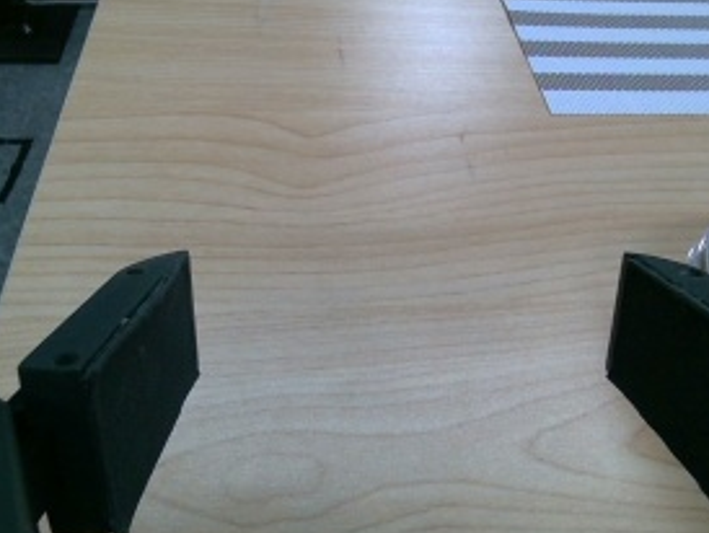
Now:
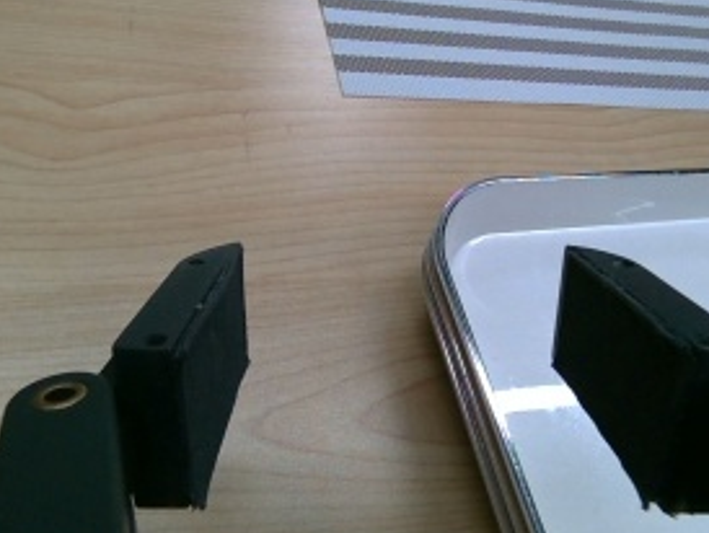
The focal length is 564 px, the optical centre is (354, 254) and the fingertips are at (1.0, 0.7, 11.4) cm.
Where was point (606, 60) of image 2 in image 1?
out of view
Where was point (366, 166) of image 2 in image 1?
[588, 187]
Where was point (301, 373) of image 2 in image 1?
[564, 396]
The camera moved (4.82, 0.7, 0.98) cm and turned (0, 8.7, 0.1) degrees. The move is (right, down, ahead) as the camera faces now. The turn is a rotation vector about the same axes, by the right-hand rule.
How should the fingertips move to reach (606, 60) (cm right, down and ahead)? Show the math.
Same point in image 1: out of view, so can't triangulate
Depth ≈ 27.6 cm
Right of the camera = (x − centre x) × depth / focal length = (606 − 354) × 27.6 / 564 = 12.3 cm
Down from the camera = (y − centre y) × depth / focal length = (60 − 254) × 27.6 / 564 = -9.5 cm
From the fingertips = (right, down, depth) − fingertips = (12.3, -9.5, 27.6) − (1.0, 0.7, 11.4) = (11.3, -10.2, 16.2) cm
Between the fingers? no
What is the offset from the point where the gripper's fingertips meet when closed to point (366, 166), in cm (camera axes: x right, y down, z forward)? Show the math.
Same point in image 1: (588, 187)
Lens distortion: small
With the camera's turn undone = (588, 187) rotated by (0, -8.7, -0.1) degrees = (493, 190)
Disparity in x = 493 − 366 = 127 px
Pixels from centre = 493 − 354 = 139 px
Depth = (focal length × move right − pixels from centre × move ahead) / disparity = (564 × 4.82 − 139 × 0.98) / 127 = (2718.48 − 136.22) / 127 = 2582.26 / 127 = 20.3 cm
Right of the camera = (x − centre x) × depth / focal length = (366 − 354) × 20.3 / 564 = 0.4 cm
Down from the camera = (y − centre y) × depth / focal length = (166 − 254) × 20.3 / 564 = -3.2 cm
From the fingertips = (right, down, depth) − fingertips = (0.4, -3.2, 20.3) − (1.0, 0.7, 11.4) = (-0.6, -3.9, 8.9) cm
Between the fingers? no
